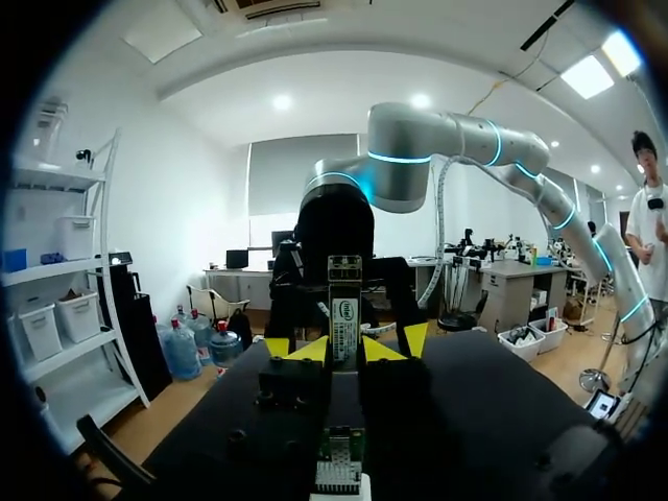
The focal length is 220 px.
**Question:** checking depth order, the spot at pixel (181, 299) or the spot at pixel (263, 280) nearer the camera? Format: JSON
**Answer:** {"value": "spot at pixel (181, 299)"}

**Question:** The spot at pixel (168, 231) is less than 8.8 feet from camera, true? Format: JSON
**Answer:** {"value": true}

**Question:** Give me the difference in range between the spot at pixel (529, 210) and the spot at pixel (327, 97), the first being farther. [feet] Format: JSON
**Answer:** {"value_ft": 1}

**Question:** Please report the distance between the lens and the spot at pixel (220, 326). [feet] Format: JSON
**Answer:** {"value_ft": 4}

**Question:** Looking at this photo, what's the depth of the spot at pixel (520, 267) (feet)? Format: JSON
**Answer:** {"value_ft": 6}

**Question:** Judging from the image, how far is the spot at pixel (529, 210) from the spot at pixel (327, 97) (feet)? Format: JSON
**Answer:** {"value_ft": 10}

